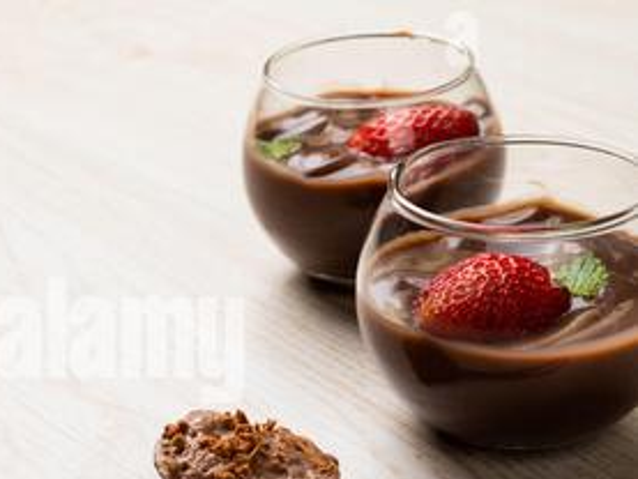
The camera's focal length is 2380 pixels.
Along its longest axis, the glass rim near (367, 102) measures 6.0 cm.
At its longest, the red strawberry near (491, 298) measures roughly 3.8 cm.
At its longest, the second glass bowl near (323, 127) measures roughly 7.2 cm.
